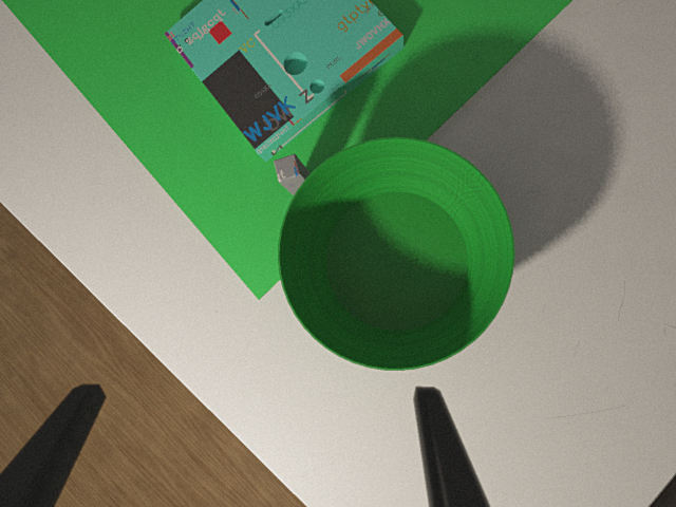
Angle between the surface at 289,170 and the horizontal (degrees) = 1
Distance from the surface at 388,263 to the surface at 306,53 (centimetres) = 18
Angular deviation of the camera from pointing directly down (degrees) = 12
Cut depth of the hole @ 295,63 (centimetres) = 1
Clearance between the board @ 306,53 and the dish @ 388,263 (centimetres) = 7
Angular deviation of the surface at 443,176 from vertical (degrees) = 21
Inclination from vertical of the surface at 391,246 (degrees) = 90
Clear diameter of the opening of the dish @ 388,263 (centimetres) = 15
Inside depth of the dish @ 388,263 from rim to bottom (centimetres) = 6
